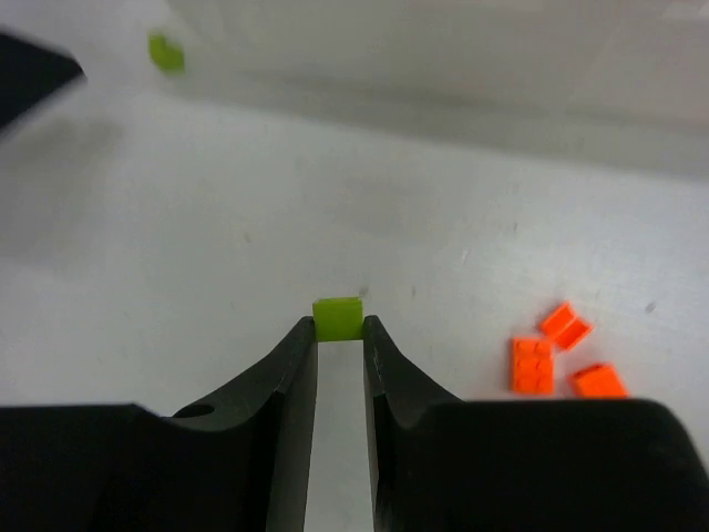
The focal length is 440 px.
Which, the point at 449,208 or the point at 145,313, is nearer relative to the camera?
the point at 449,208

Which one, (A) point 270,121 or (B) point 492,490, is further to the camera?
(A) point 270,121

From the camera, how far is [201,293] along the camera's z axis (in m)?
0.237

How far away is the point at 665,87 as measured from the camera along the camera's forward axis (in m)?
0.170

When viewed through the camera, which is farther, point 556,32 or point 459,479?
point 556,32

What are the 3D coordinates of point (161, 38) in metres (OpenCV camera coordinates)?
(-0.113, -0.134, 0.251)

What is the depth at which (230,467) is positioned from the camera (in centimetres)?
4.9

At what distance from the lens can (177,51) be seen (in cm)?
25.8

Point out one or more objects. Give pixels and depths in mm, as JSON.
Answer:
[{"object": "lime green brick", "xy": [339, 318], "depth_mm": 137}]

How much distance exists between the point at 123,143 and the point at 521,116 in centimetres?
22.7

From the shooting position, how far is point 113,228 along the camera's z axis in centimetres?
25.4

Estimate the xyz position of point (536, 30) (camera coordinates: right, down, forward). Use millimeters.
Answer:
(64, -85, 154)

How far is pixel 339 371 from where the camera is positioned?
216 mm

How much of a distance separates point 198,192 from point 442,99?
0.142 m

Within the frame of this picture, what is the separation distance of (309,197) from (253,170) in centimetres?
3.8

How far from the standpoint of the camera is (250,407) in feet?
0.247

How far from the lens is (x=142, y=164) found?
257 millimetres

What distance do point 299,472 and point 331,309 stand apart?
5.6cm
